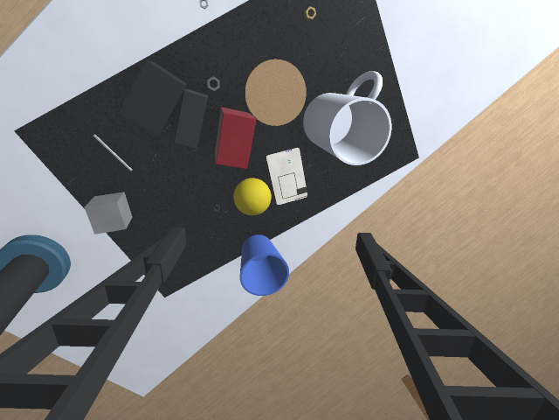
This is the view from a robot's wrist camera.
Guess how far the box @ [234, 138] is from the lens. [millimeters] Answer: 389
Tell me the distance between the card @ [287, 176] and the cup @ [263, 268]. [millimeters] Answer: 162
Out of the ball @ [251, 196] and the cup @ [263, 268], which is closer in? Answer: ball
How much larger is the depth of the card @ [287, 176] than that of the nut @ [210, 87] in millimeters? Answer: 81
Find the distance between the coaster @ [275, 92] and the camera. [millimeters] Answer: 441
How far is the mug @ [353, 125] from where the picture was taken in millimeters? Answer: 476
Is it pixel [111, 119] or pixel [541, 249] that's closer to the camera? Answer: pixel [111, 119]
